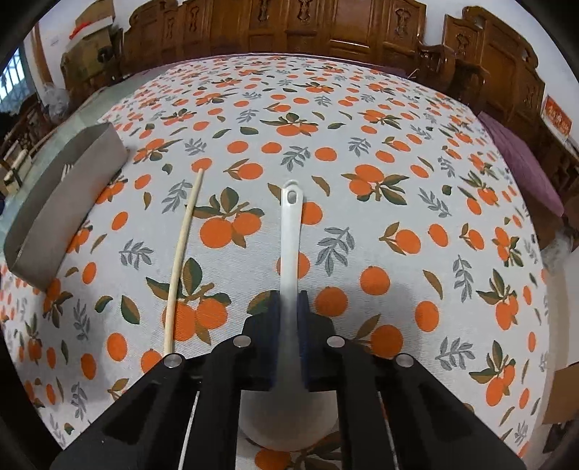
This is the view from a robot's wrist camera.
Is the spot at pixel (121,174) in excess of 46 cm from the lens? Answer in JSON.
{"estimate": false}

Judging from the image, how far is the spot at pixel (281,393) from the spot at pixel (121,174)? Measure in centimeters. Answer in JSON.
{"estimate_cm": 26.7}

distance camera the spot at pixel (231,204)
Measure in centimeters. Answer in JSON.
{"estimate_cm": 16.7}

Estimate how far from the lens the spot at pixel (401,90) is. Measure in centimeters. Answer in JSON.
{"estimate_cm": 31.9}

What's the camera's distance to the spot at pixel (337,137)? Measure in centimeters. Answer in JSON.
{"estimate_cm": 21.2}

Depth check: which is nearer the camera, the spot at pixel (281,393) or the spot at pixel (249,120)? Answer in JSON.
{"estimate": "spot at pixel (281,393)"}

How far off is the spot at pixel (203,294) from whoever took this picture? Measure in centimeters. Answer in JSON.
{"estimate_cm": 13.2}

